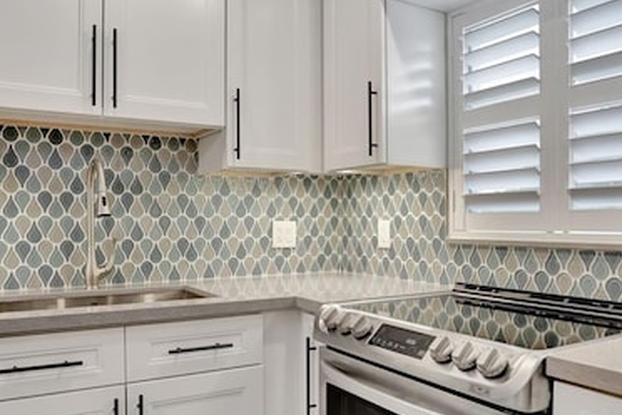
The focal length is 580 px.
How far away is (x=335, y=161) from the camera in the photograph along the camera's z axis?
2.36 m

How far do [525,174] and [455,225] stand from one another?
1.17 feet

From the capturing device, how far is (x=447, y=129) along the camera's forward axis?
221 cm

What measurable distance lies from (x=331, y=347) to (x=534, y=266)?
725 millimetres

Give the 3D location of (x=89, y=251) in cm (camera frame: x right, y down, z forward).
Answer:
(-84, 17, 221)

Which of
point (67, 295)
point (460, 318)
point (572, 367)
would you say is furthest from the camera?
point (67, 295)

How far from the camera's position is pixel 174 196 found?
242 centimetres

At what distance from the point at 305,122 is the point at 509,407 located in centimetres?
151

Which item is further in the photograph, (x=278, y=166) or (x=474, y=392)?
(x=278, y=166)

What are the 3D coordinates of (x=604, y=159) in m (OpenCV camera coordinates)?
(0.86, -0.14, 1.67)

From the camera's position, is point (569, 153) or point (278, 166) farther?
point (278, 166)

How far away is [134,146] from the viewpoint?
7.69ft

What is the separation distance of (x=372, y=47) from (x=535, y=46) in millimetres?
580

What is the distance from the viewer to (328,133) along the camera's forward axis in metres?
2.40

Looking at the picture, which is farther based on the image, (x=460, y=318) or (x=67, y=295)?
(x=67, y=295)

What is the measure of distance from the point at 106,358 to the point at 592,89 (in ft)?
5.43

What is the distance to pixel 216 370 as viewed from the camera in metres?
1.91

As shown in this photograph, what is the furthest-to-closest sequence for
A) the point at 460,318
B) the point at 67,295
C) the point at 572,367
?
the point at 67,295
the point at 460,318
the point at 572,367

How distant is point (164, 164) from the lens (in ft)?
7.89

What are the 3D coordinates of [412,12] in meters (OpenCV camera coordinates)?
(0.38, -0.73, 2.15)

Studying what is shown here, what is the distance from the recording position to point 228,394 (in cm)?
194

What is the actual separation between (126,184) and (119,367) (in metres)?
0.82

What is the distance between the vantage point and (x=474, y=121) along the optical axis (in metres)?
2.11
